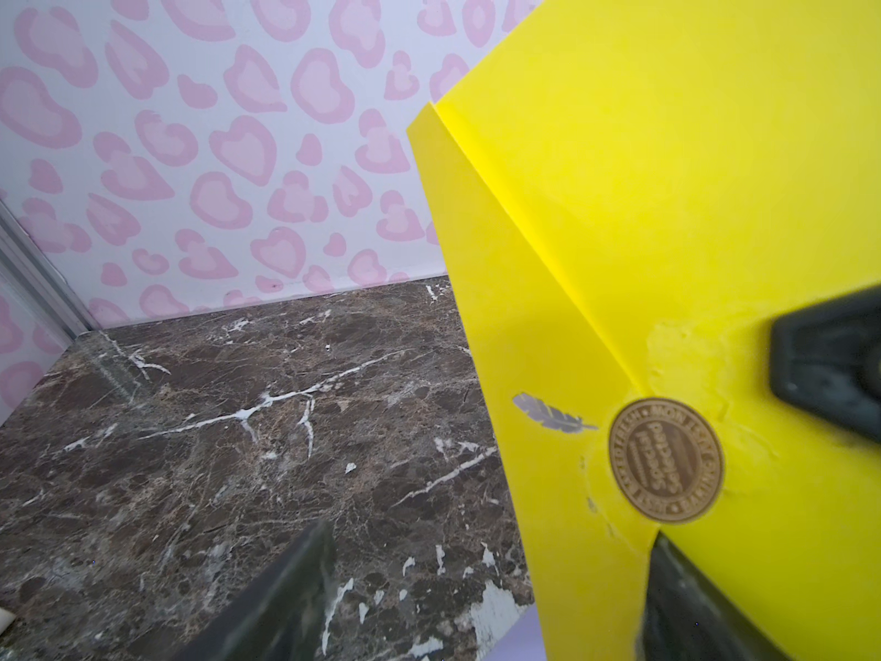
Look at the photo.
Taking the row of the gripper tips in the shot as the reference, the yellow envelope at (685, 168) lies above it.
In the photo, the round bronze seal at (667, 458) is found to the right of the gripper.
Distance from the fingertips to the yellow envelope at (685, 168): 92 millimetres.
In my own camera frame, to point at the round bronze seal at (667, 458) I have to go up.
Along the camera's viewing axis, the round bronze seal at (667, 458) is 70 millimetres out.
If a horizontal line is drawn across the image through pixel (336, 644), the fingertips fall above it.
